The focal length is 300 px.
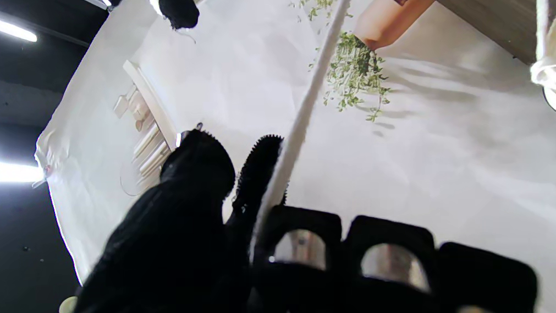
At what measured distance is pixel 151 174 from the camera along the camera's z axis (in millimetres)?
749

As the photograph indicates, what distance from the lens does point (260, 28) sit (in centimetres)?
61.0

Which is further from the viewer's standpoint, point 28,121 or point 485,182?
point 28,121

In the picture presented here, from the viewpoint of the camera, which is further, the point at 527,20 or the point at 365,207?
the point at 365,207

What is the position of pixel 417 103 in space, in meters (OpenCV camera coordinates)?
(0.204, -0.077, 0.431)

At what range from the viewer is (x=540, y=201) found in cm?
33.5

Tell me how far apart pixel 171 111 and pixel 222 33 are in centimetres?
22.0

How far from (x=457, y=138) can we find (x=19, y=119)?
3825 millimetres

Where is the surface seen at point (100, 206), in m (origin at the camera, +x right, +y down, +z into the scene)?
(-0.493, 0.139, 0.850)

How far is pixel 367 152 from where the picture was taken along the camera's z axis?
0.469 meters

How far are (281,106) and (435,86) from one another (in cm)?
26.3

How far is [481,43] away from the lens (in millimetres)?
391

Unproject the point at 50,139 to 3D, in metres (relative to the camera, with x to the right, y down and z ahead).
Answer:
(-0.771, -0.058, 1.045)

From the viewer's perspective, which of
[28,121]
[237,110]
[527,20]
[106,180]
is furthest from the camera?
[28,121]

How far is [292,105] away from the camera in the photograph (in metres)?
0.555

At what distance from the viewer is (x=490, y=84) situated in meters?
0.380

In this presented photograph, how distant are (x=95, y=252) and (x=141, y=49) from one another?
22.42 inches

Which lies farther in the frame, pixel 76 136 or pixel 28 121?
pixel 28 121

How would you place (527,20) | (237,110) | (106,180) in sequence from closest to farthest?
1. (527,20)
2. (237,110)
3. (106,180)

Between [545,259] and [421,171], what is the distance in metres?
0.168

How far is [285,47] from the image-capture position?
57.6 cm

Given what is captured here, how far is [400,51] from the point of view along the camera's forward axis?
17.84 inches

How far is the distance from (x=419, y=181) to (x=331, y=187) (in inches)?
5.38
